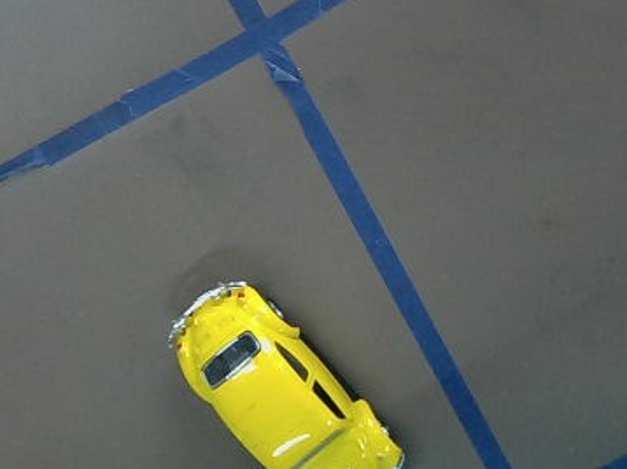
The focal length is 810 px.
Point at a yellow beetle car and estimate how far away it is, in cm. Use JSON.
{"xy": [247, 363], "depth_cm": 31.5}
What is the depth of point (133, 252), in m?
0.34
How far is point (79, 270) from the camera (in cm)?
33.9
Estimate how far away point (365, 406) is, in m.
0.34
